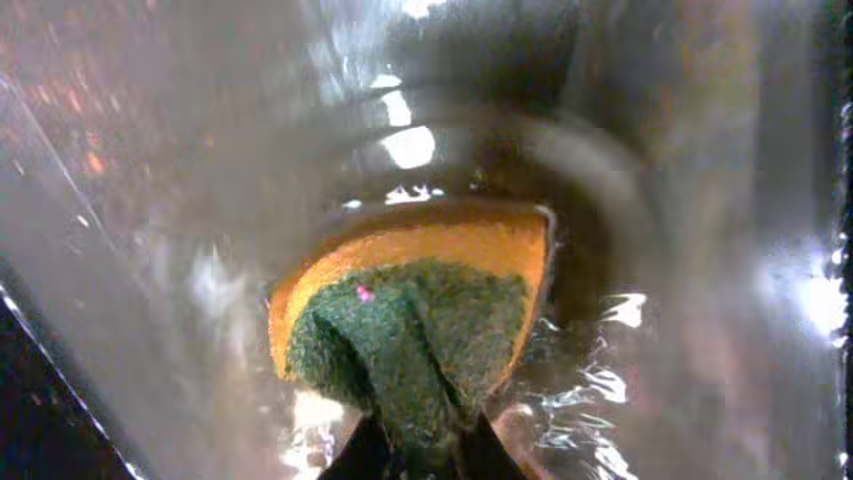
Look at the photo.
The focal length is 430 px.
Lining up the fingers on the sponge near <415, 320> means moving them 0 cm to the left and 3 cm up.
